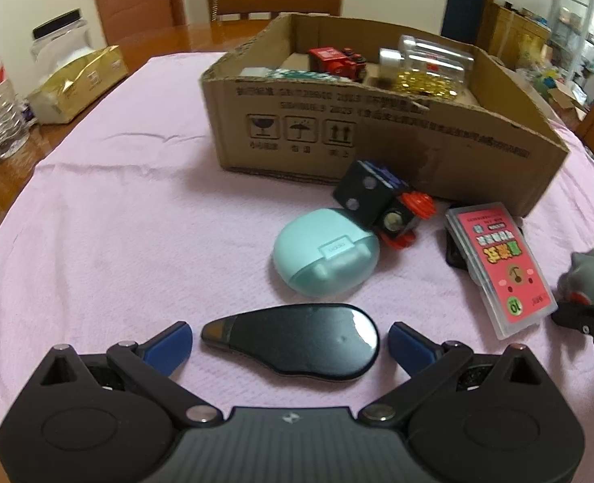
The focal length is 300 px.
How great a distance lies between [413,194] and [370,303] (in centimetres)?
6.7

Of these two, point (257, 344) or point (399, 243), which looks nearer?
point (257, 344)

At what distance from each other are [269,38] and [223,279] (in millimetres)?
245

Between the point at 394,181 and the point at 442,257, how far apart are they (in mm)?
60

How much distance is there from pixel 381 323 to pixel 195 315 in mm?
100

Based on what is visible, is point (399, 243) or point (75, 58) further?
point (75, 58)

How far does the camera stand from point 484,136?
14.9 centimetres

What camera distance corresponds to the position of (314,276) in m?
0.148

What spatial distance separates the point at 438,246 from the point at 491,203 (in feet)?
0.180

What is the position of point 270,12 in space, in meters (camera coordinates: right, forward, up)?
(-0.070, 0.675, 0.654)

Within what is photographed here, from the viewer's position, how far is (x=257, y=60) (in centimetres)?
23.4

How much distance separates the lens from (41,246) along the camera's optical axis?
0.176m

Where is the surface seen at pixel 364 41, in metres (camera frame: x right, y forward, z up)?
(0.087, 0.315, 0.256)

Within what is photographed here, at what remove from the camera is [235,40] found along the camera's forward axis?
16.50 inches

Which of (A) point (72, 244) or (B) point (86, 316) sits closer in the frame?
(B) point (86, 316)

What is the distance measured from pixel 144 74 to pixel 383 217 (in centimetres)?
40.4

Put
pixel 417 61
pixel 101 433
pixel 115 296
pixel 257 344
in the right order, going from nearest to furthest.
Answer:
pixel 101 433 < pixel 257 344 < pixel 115 296 < pixel 417 61

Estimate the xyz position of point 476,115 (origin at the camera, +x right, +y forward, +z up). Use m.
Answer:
(0.103, 0.140, 0.074)

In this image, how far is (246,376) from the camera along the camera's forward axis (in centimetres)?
13.6

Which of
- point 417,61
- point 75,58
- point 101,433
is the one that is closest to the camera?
point 101,433

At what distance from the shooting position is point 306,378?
0.136 meters

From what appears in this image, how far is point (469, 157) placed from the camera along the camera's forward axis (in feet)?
0.541

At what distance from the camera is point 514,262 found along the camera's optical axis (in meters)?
0.153
